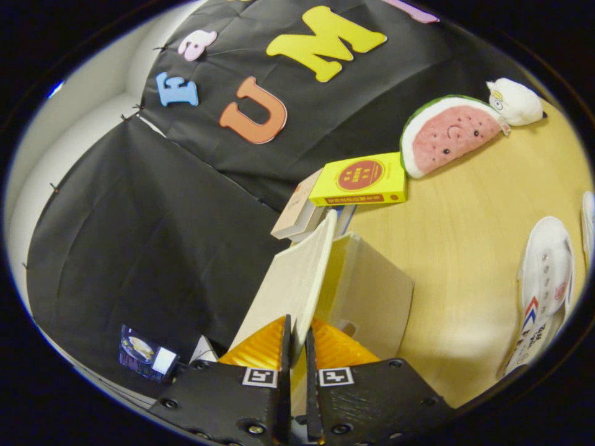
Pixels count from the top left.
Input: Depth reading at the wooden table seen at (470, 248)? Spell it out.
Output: twenty-two centimetres
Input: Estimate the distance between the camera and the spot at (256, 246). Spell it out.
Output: one hundred eight centimetres
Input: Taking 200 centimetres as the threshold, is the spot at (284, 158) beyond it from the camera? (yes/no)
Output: no
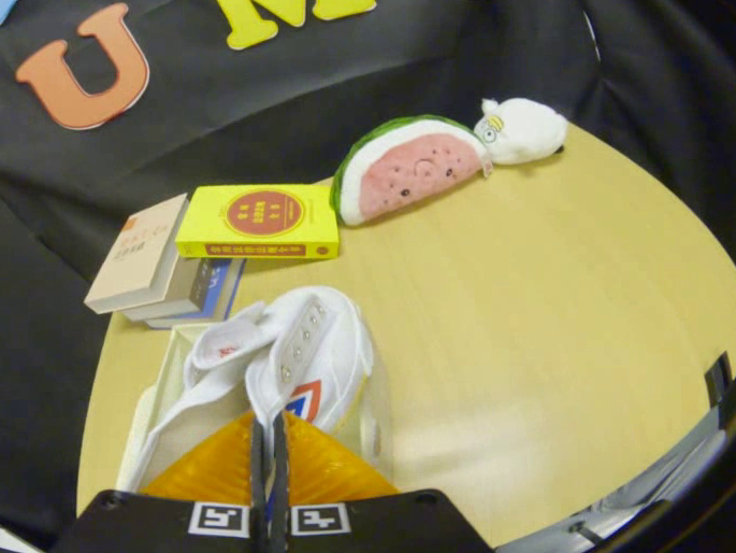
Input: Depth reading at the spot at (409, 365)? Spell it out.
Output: forty-one centimetres
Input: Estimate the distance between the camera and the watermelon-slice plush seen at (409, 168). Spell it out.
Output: fifty-four centimetres
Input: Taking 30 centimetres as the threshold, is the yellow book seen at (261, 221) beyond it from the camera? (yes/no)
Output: yes
